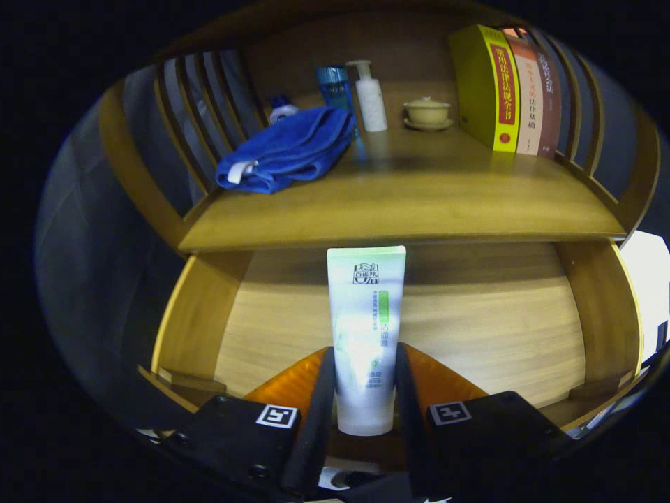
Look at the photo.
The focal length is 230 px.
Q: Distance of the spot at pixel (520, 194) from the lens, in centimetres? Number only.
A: 15.1
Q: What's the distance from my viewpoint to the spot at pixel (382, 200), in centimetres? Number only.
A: 19.2
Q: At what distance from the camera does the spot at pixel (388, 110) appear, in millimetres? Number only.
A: 342
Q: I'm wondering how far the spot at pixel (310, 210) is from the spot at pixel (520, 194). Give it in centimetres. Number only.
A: 20.5
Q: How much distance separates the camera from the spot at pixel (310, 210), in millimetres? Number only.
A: 212
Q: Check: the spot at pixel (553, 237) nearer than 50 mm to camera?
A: no
